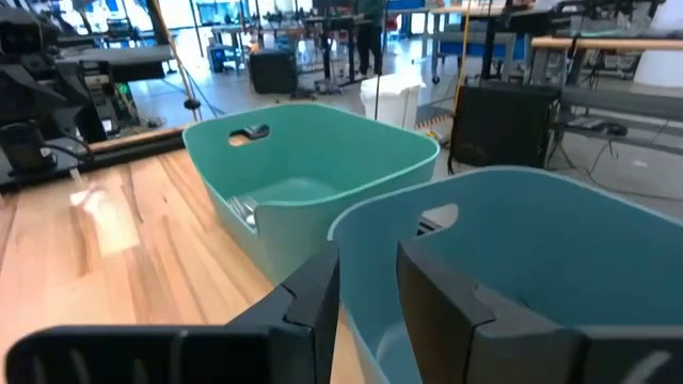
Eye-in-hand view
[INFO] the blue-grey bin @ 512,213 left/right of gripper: right
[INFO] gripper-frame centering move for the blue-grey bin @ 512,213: right: 12.7 cm, down: 5.6 cm
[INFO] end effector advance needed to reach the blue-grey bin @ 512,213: 15.7 cm
